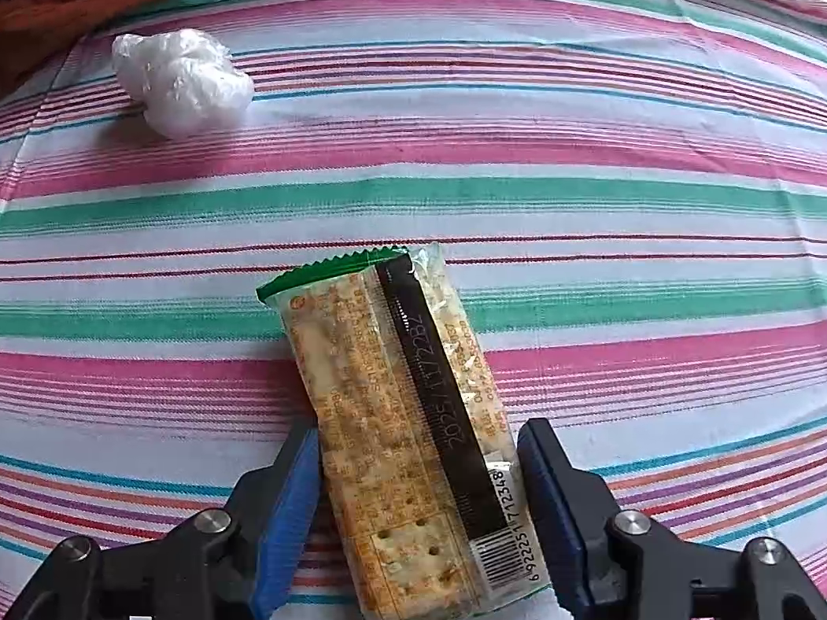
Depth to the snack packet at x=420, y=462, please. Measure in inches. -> The snack packet at x=420, y=462 sits about 4.2 in away.
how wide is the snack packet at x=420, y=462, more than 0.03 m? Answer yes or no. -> yes
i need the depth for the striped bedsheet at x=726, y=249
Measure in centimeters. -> About 15.9 cm from the camera.
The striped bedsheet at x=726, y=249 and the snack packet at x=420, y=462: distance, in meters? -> It's about 0.141 m.
